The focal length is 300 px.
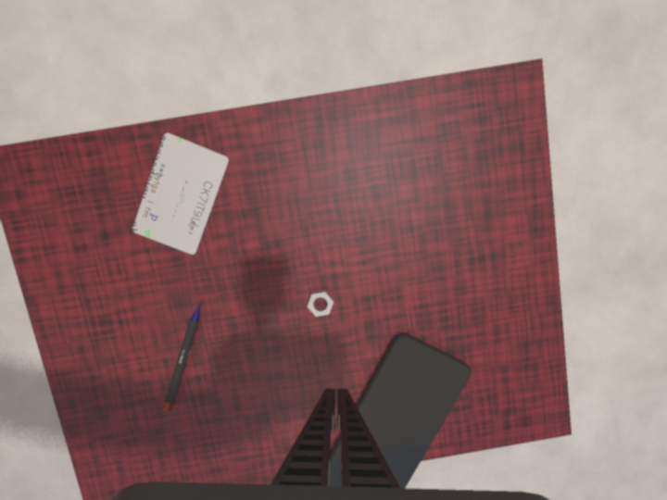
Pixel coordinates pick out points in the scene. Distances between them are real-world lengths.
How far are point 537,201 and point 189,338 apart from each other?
31.8 centimetres

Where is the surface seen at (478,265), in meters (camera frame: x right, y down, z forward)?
(0.126, 0.013, 0.261)

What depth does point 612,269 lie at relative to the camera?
0.877ft

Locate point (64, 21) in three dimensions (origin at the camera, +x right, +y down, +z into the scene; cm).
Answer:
(-20.7, -17.6, 23.1)

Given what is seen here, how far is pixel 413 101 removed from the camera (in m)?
0.244

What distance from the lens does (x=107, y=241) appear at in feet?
0.818

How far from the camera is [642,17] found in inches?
9.60

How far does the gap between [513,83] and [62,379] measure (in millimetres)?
457

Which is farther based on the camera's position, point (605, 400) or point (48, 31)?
point (605, 400)

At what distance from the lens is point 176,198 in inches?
9.70

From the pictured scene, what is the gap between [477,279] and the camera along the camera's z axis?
26.3cm

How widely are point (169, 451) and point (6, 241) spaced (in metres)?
0.226

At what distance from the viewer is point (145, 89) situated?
23.8 cm

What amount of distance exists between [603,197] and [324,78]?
0.259 m

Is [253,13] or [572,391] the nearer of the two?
[253,13]

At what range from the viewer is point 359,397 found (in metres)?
0.270
